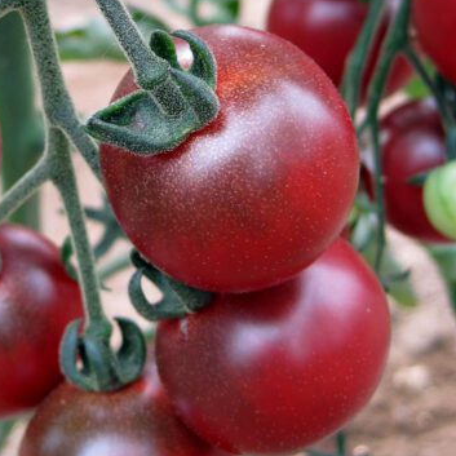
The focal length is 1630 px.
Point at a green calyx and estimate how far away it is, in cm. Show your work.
Location: (163, 102)
Edges: (115, 145), (213, 57)
Size in the image = √((213 − 115)² + (145 − 57)²) = 132 px
Real size ≈ 1.7 cm
Distance from the camera = focal length × real size ÷ size in the image = 1630 × 1.7 ÷ 132 = 21.0 cm
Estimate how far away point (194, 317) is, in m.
0.243
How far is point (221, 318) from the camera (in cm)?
24.0
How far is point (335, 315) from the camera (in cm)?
23.9
